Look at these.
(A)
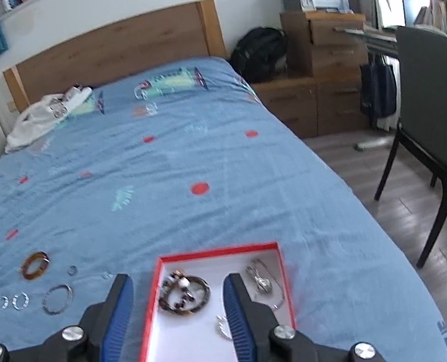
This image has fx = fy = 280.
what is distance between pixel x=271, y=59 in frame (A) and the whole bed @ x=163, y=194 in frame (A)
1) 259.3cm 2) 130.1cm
2
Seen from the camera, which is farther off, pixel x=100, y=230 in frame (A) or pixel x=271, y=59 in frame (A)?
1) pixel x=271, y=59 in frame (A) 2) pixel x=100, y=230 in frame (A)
1
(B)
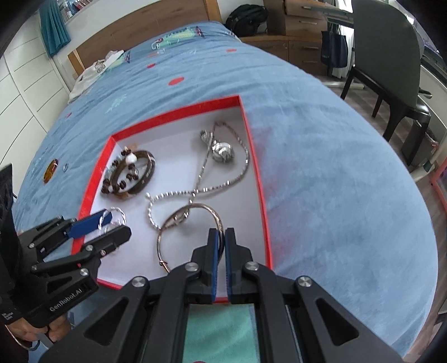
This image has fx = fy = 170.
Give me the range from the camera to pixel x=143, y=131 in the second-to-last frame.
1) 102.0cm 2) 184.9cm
1
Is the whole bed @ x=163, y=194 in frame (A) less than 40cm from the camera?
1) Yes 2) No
2
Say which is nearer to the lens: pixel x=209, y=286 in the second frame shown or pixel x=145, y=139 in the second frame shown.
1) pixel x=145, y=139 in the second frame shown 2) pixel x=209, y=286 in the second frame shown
2
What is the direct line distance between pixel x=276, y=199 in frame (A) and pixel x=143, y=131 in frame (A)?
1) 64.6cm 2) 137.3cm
1
